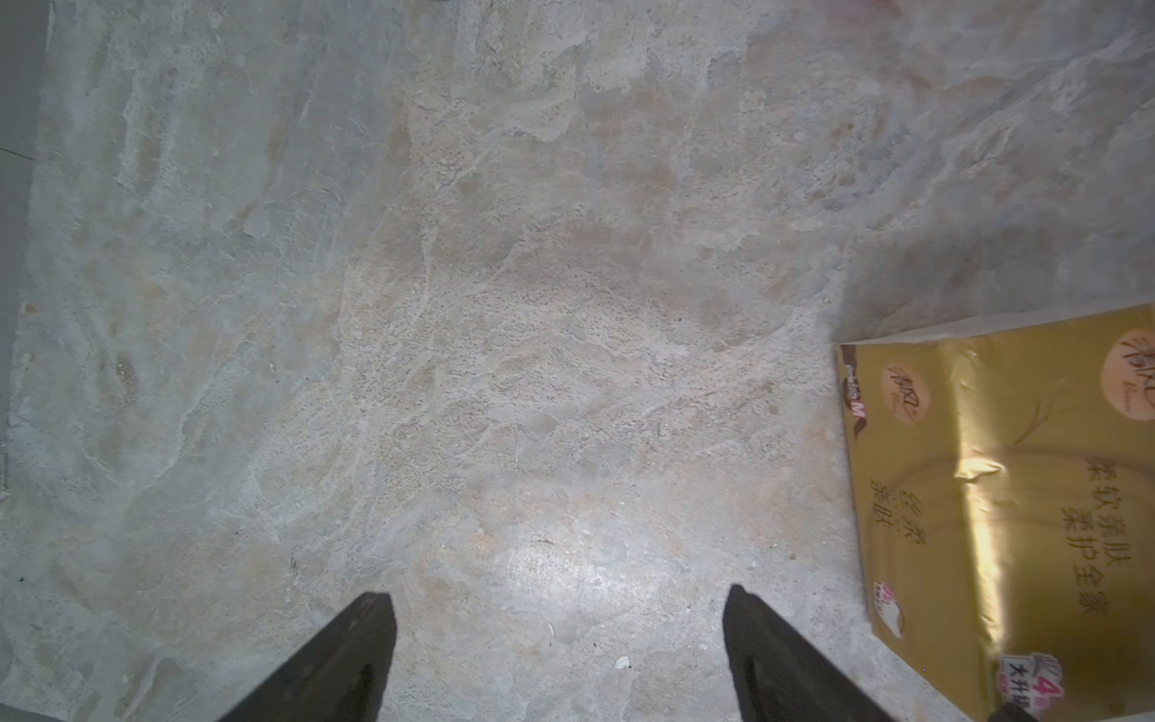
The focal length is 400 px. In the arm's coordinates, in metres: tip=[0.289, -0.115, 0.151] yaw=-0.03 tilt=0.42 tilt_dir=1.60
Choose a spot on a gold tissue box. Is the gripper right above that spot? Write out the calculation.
Gold tissue box: at (1000, 412)
Spot straight below the gripper: (571, 455)
Offset right in the picture ~ 0.160 m
Offset up in the picture ~ 0.034 m
Picture right, in the arm's axes = (cos(yaw), sin(yaw)) = (cos(-0.03), sin(-0.03)) = (1.000, -0.030)
Picture up, in the arm's axes = (-sin(yaw), cos(yaw)) = (0.030, 1.000)
Move = offset right * picture right + offset up * picture up = 0.160 * (1.000, -0.030) + 0.034 * (0.030, 1.000) = (0.161, 0.029) m
New position = tip + move = (0.289, -0.115) + (0.161, 0.029) = (0.450, -0.086) m
Distance to move = sqrt(0.161**2 + 0.029**2) = 0.164 m
Lined up (within 0.02 m)? 0.164 >= 0.02, so no
